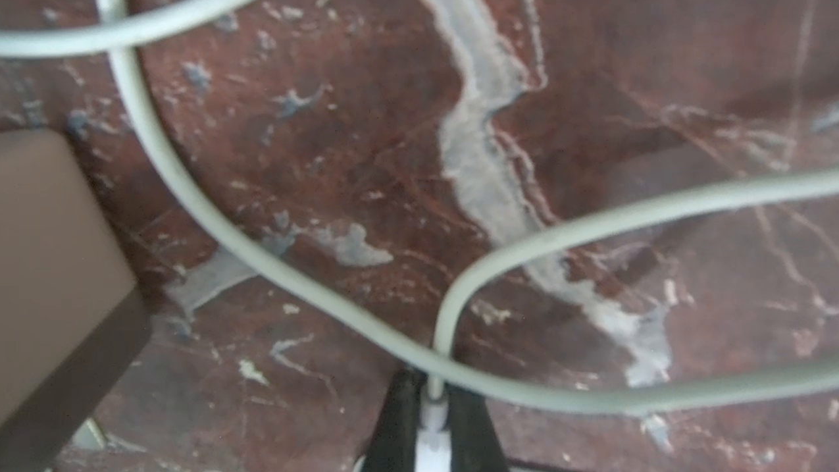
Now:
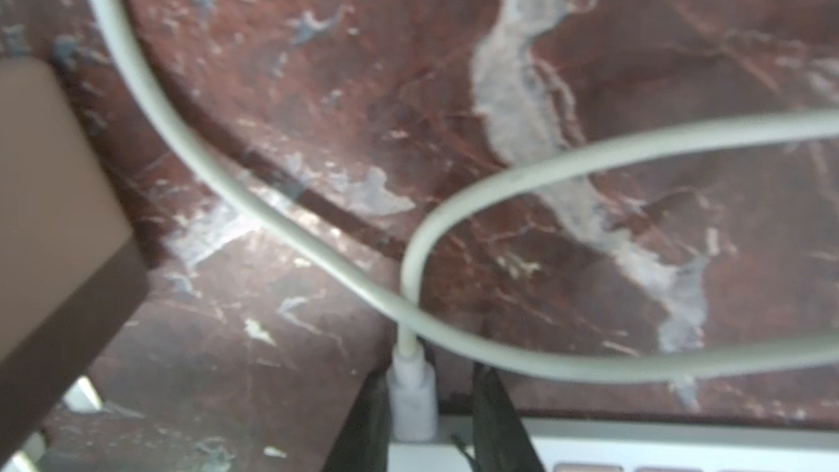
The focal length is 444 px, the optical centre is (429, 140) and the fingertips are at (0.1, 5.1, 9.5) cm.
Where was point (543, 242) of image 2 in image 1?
[513, 292]
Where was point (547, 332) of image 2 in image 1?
[522, 374]
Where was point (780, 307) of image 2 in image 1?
[740, 352]
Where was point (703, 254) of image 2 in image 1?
[662, 304]
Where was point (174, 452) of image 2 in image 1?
out of view
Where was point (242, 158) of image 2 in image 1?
[235, 215]
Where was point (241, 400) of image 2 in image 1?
[237, 436]
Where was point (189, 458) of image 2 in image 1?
out of view
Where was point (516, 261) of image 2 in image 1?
[489, 309]
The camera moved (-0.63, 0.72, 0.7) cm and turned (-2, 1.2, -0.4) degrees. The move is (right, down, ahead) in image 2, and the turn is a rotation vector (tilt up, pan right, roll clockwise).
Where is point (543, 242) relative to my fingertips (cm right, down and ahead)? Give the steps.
Same point in image 1: (513, 292)
Lens distortion: small
With the camera's turn undone = (513, 292) rotated by (2, -1.2, 0.4) degrees = (502, 275)
Parallax in x = 502 - 543 = -41 px
Pixels from centre = 502 - 429 = 73 px
Depth = (focal length * move right - pixels from centre * move ahead) / parallax = (444 * (-0.63) - 73 * 0.7) / (-41) = (-279.72 - 51.1) / (-41) = -330.82 / (-41) = 8.1 cm
Right of the camera ≈ 2.1 cm
Down from the camera ≈ 1.7 cm
Offset = (right, down, depth) - fingertips = (2.1, 1.7, 8.1) - (0.1, 5.1, 9.5) = (2.0, -3.4, -1.4) cm
If I closed now, would that point be between the fingertips? no
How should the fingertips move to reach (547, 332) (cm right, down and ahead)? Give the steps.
Same point in image 1: (522, 374)
Lens distortion: small
With the camera's turn undone = (522, 374) rotated by (2, -1.2, 0.4) degrees = (509, 354)
Parallax in x = 509 - 547 = -38 px
Pixels from centre = 509 - 429 = 80 px
Depth = (focal length * move right - pixels from centre * move ahead) / parallax = (444 * (-0.63) - 80 * 0.7) / (-38) = (-279.72 - 56) / (-38) = -335.72 / (-38) = 8.8 cm
Right of the camera ≈ 2.4 cm
Down from the camera ≈ 3.6 cm
Offset = (right, down, depth) - fingertips = (2.4, 3.6, 8.8) - (0.1, 5.1, 9.5) = (2.3, -1.5, -0.7) cm
If I closed now, would that point be between the fingertips? maybe
